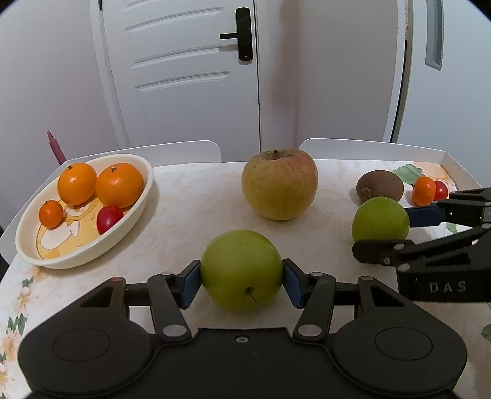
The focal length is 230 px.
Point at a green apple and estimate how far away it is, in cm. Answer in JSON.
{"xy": [241, 269], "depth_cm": 12.3}
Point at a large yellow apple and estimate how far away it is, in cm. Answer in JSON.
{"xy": [279, 184], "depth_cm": 18.8}
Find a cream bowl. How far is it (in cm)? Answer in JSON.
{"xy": [134, 211], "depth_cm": 19.9}
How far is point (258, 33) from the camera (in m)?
0.81
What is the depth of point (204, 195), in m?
0.26
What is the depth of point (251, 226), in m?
0.22
